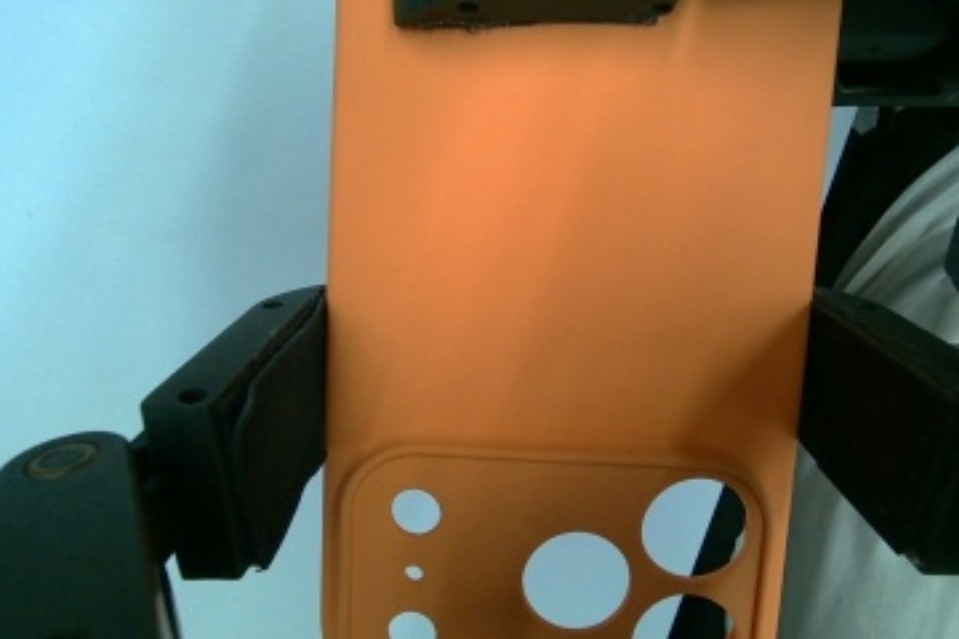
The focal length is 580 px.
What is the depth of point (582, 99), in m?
0.079
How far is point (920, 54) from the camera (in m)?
0.106
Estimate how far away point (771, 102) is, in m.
0.080
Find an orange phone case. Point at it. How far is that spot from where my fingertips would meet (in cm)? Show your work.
Where the fingertips would meet: at (577, 352), depth: about 11.2 cm
Orange phone case: at (576, 166), depth: about 8.0 cm
Ahead = object depth - fingertip depth = 8.0 - 11.2 = -3.2 cm
Right of the fingertips: about -0.3 cm
Down from the fingertips: about -2.8 cm
Straight-line distance = sqrt(ahead^2 + right^2 + down^2) = sqrt((-3.2)^2 + (-0.3)^2 + (-2.8)^2) = 4.3 cm
